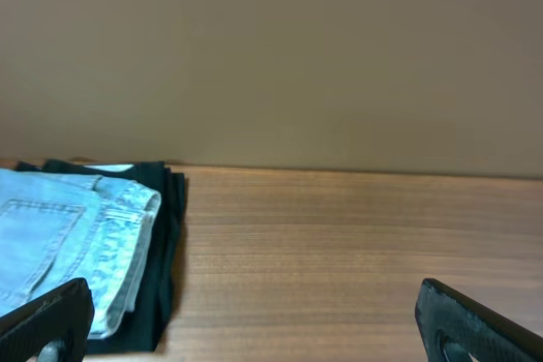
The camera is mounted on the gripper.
What left-right shift would put the TCP in line with the light-blue cloth located at [43, 228]? Roughly is fine. Tell me briefly.
Something like 27 cm left.
How far in front of the tool tip does the light-blue cloth located at [43, 228] sit along the approach axis, ignoring sideways offset? Roughly is fine. Tell me briefly.
Approximately 28 cm.
